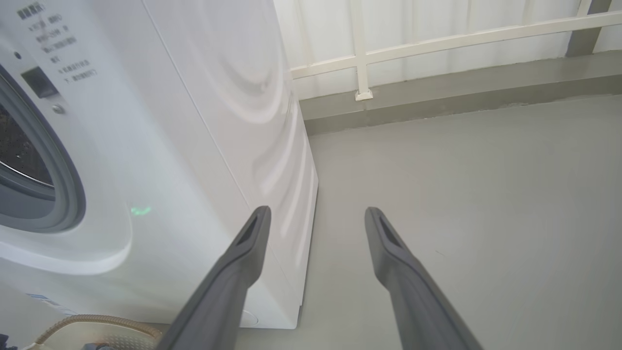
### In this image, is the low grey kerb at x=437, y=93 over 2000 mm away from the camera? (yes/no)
no

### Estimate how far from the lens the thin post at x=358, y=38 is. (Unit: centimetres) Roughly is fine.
93 cm

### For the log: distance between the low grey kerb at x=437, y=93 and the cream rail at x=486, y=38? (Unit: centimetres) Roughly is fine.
26 cm

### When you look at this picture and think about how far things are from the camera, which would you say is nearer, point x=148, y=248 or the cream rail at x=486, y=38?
point x=148, y=248

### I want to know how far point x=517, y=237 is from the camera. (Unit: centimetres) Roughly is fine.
48 cm

